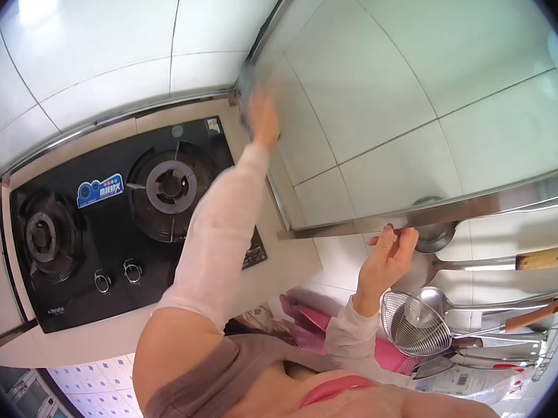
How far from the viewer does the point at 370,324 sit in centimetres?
30.2

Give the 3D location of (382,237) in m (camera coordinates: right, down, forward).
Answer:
(0.143, 0.039, 0.270)

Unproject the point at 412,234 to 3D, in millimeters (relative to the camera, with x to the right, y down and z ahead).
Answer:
(186, 36, 255)

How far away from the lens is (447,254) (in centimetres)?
27.3

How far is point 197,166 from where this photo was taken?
494 millimetres

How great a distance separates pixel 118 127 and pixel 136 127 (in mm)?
71

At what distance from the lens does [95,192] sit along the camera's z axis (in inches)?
15.13

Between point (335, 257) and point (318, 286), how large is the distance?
0.113 meters

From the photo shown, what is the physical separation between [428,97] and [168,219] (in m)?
0.564

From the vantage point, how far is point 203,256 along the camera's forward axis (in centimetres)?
27.7

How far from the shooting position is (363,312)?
0.293 meters

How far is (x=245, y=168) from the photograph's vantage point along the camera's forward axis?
1.274ft

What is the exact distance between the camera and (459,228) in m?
0.252

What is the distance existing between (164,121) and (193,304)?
1.617ft

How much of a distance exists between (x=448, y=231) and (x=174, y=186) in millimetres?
552

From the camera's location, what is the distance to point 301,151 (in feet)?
1.578

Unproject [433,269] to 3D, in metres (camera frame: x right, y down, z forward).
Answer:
(0.271, 0.106, 0.292)
